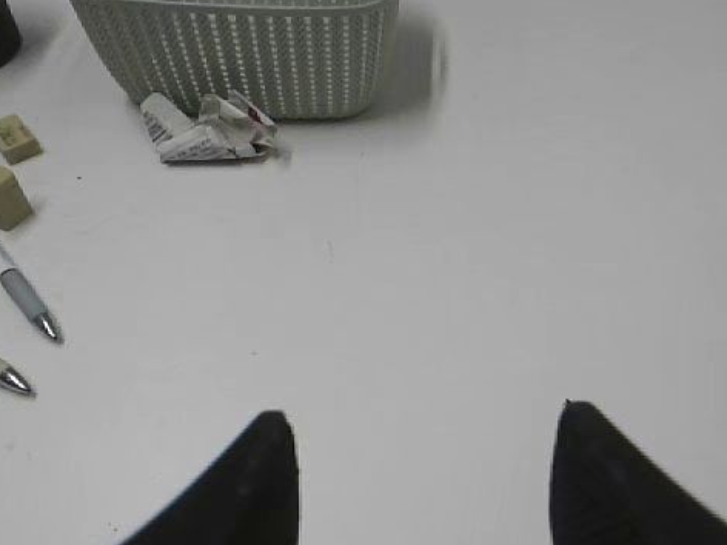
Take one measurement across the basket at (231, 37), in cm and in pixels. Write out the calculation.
Real size ≈ 19.1 cm
Opposite edges: (93, 44), (393, 44)
Apparent size = 393 − 93 = 300 px
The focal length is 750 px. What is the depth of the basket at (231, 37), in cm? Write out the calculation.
Distance = focal length × real size / apparent size = 750 × 19.1 / 300 = 47.8 cm
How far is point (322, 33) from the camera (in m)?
0.46
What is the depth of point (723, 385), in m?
0.40
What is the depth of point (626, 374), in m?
0.40
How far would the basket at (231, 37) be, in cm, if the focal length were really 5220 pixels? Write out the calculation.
Distance = focal length × real size / apparent size = 5220 × 19.1 / 300 = 332.3 cm
